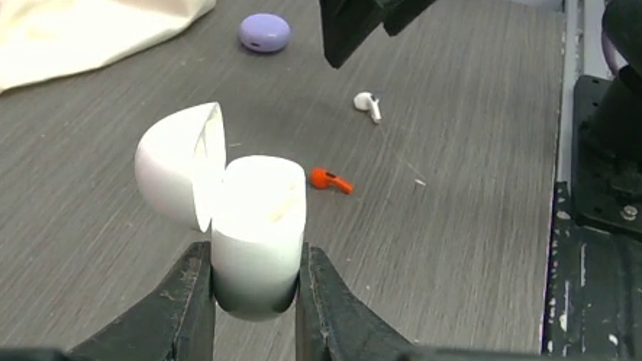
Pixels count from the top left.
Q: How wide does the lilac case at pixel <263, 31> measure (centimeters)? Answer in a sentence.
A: A gripper closing on the lilac case at pixel <263, 31> needs an opening of about 4.8cm.
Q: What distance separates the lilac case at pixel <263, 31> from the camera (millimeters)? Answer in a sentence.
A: From where the picture was taken, the lilac case at pixel <263, 31> is about 534mm away.
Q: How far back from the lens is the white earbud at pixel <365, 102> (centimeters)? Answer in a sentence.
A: The distance from the camera to the white earbud at pixel <365, 102> is 48.4cm.
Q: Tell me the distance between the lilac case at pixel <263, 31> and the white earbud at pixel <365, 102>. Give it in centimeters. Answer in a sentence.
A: Measured point to point, the lilac case at pixel <263, 31> and the white earbud at pixel <365, 102> are 12.5cm apart.
